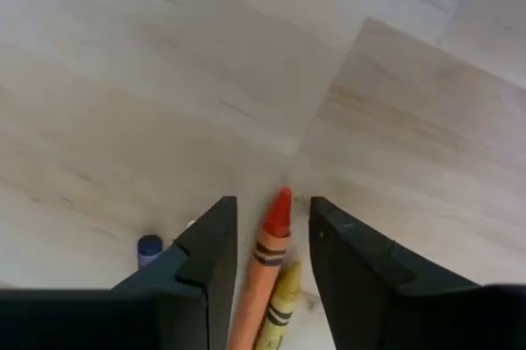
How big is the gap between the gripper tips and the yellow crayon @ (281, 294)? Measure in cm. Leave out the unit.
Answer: 2.7
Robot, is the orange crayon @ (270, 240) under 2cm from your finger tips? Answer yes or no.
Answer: yes
